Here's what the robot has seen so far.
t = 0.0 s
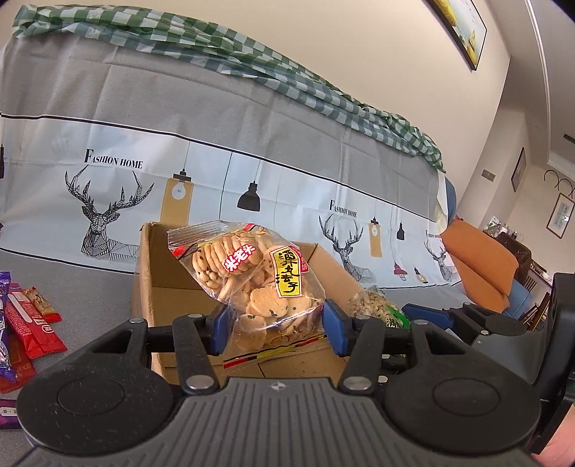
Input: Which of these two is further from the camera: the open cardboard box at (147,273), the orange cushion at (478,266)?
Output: the orange cushion
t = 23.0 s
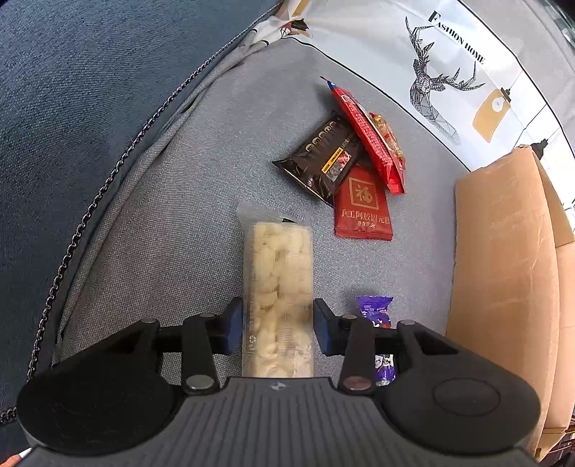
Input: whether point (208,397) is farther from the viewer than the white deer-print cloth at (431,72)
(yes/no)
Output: no
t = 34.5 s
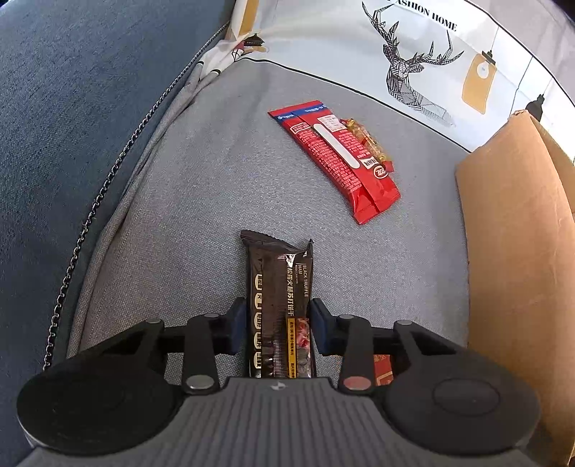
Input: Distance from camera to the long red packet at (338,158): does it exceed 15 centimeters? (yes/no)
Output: yes
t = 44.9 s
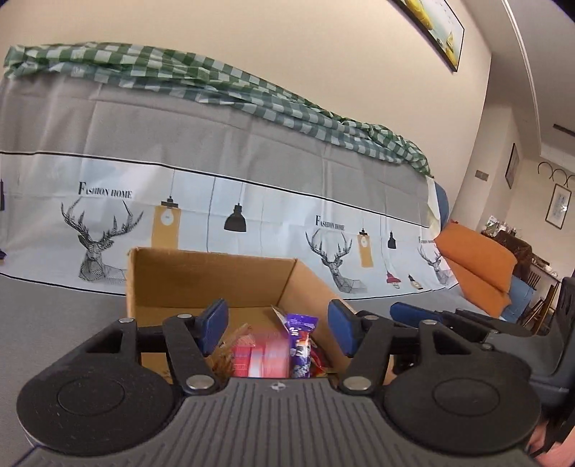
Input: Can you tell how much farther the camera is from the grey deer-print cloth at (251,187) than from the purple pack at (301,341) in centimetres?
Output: The grey deer-print cloth at (251,187) sits 33.2 centimeters further back.
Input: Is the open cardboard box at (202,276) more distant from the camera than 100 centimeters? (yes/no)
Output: no
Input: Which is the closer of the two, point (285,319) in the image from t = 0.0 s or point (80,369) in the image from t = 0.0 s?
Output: Point (80,369) in the image from t = 0.0 s is closer to the camera.
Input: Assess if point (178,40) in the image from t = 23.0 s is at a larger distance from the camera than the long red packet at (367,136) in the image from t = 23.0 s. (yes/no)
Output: no
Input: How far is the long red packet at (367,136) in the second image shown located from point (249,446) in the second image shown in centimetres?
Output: 24.8 centimeters
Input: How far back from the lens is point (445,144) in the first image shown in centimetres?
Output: Somewhere near 126.6 centimeters.
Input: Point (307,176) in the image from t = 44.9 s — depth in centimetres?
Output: I'd estimate 74.6 centimeters.
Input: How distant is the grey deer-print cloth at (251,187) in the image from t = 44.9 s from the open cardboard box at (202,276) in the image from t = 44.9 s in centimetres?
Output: Just about 32.8 centimeters.
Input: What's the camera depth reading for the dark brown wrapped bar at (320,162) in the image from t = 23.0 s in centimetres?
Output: About 20.5 centimeters.
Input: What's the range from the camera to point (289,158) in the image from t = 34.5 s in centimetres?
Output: I'd estimate 22.8 centimeters.
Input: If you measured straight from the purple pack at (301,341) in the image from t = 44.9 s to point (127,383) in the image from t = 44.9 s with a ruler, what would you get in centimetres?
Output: Around 29.3 centimeters, point to point.
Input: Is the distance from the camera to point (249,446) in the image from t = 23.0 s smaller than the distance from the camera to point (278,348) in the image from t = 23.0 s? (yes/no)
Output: yes
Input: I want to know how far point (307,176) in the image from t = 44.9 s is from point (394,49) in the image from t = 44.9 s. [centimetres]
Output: That's roughly 83.7 centimeters.
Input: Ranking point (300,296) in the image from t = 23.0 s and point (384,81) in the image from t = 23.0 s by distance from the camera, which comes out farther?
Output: Looks like point (384,81) in the image from t = 23.0 s.
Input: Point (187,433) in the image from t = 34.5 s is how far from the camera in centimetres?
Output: The depth is 4.3 centimeters.
